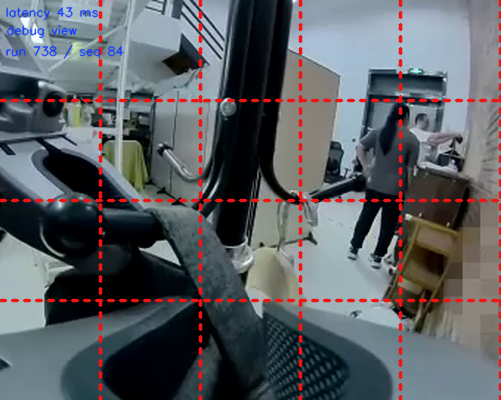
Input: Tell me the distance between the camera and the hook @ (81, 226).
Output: about 0.2 feet
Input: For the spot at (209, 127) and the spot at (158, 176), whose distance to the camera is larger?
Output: the spot at (158, 176)
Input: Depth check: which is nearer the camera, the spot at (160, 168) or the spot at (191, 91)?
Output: the spot at (191, 91)
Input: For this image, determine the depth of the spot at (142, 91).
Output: about 11.3 feet
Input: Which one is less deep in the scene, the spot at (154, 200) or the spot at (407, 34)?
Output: the spot at (154, 200)
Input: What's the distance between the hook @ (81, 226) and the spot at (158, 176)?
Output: about 11.5 feet
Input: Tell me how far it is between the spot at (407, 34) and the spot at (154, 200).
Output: about 18.5 feet
